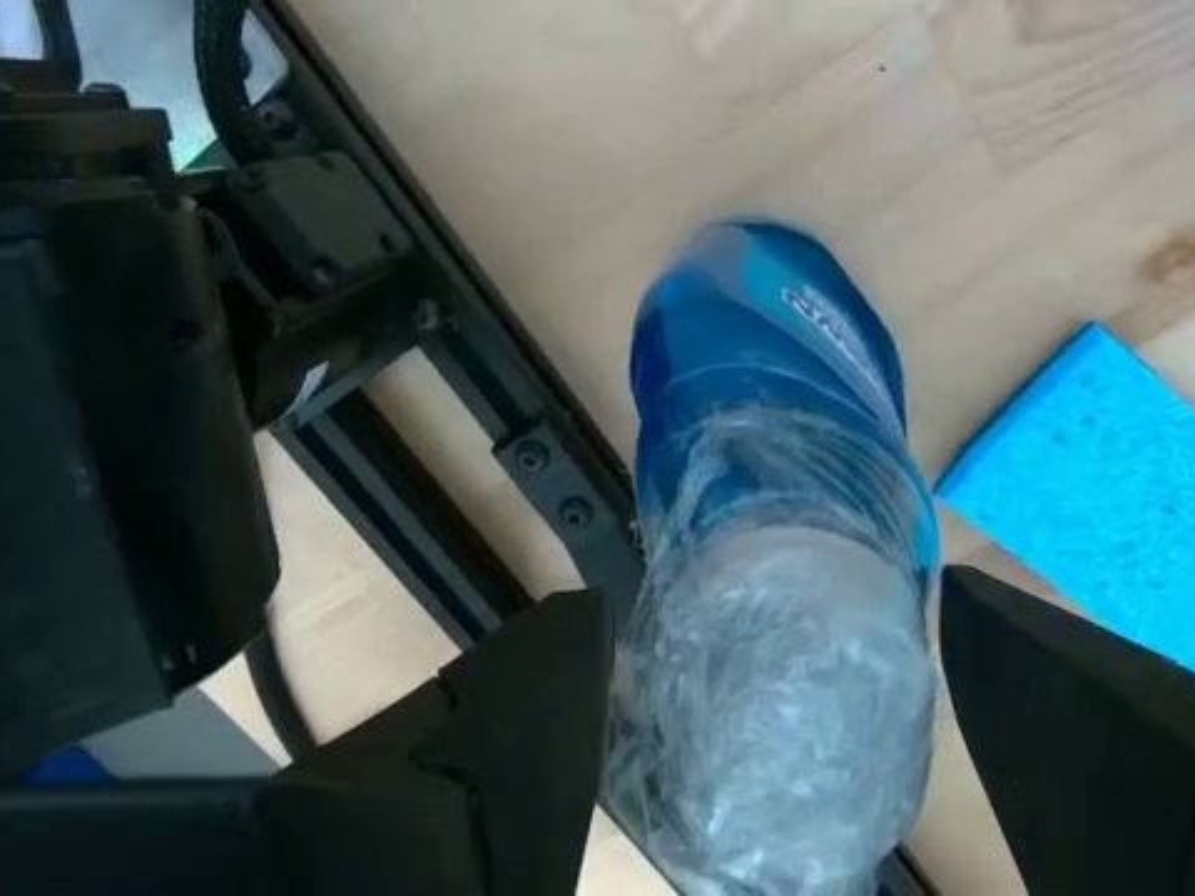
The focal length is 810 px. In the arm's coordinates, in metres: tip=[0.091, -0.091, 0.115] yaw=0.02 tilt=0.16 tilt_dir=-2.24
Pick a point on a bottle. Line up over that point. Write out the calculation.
Bottle: at (780, 586)
Where the gripper would land: (768, 598)
Gap right in the picture: about 0.001 m
Gap up in the picture: about 0.007 m
Picture right, in the arm's axes = (cos(yaw), sin(yaw)) = (cos(0.02), sin(0.02)) = (1.000, 0.020)
Picture up, in the arm's axes = (-sin(yaw), cos(yaw)) = (-0.020, 1.000)
Move = gap right * picture right + gap up * picture up = 0.001 * (1.000, 0.020) + 0.007 * (-0.020, 1.000) = (0.001, 0.007) m
New position = tip + move = (0.091, -0.091) + (0.001, 0.007) = (0.092, -0.084) m
Distance to move = sqrt(0.001^2 + 0.007^2) = 0.007 m
Lined up already (within 0.02 m)? 0.007 < 0.02, so yes
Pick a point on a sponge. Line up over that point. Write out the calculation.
Sponge: at (1153, 499)
Where the gripper would land: (768, 598)
Gap right in the picture: about 0.104 m
Gap up in the picture: about -0.043 m, after correcting for the viewing angle (in raw pixels, the point is above the landing spot)
Picture right, in the arm's axes = (cos(yaw), sin(yaw)) = (cos(0.02), sin(0.02)) = (1.000, 0.020)
Picture up, in the arm's axes = (-sin(yaw), cos(yaw)) = (-0.020, 1.000)
Move = gap right * picture right + gap up * picture up = 0.104 * (1.000, 0.020) + (-0.043) * (-0.020, 1.000) = (0.105, -0.041) m
New position = tip + move = (0.091, -0.091) + (0.105, -0.041) = (0.196, -0.132) m
Distance to move = sqrt(0.105^2 + (-0.041)^2) = 0.113 m
Lined up already (within 0.02 m)? 0.113 >= 0.02, so no
